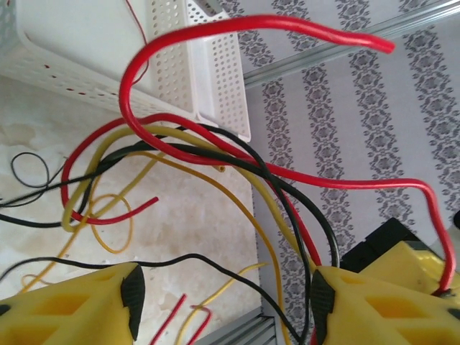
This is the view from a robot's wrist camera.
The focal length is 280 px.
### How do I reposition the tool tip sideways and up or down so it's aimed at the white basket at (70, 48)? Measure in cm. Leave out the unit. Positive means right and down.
(-20.0, -6.0)

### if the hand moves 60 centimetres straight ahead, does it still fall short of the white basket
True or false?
false

